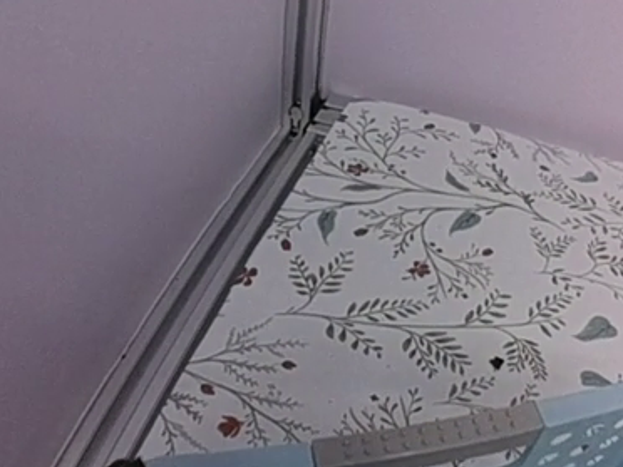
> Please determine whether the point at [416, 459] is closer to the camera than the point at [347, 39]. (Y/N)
Y
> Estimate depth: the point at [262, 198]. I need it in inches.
Roughly 16.6 in
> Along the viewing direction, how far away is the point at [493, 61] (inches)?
Roughly 18.3 in
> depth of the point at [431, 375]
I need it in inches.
Roughly 11.5 in
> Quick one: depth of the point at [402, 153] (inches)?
Roughly 17.5 in
